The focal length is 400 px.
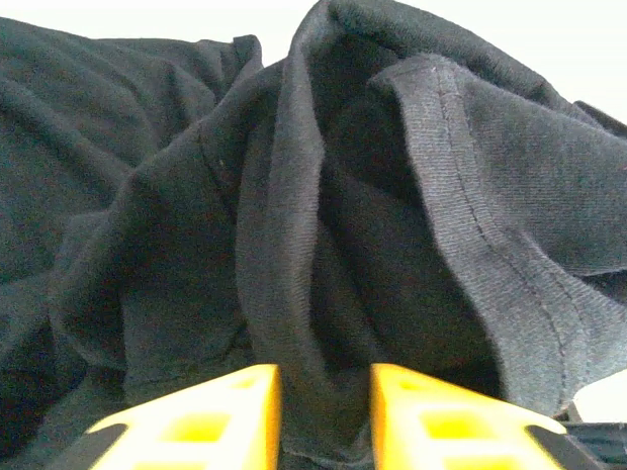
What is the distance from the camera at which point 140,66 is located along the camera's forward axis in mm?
341

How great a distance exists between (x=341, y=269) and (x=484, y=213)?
4.0 cm

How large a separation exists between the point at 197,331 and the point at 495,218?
101 millimetres

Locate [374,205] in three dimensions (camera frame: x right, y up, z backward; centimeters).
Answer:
(1.7, 0.8, -10.7)

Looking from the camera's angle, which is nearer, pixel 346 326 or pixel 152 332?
pixel 346 326

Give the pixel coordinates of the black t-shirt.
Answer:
(143, 247)

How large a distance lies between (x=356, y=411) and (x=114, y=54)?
1.141 feet

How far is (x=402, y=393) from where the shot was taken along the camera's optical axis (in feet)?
0.24

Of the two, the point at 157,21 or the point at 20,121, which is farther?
the point at 157,21

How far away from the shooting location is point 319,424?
9.2 cm

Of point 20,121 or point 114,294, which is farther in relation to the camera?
point 20,121

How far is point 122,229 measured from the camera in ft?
0.41

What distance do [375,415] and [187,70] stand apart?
379 millimetres

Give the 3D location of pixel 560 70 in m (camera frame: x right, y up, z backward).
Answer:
(0.344, 0.229, -0.542)

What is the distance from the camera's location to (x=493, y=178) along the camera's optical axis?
0.313 ft

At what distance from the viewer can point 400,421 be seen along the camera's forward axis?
65mm

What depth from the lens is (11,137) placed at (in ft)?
0.74

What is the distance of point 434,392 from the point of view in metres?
0.07
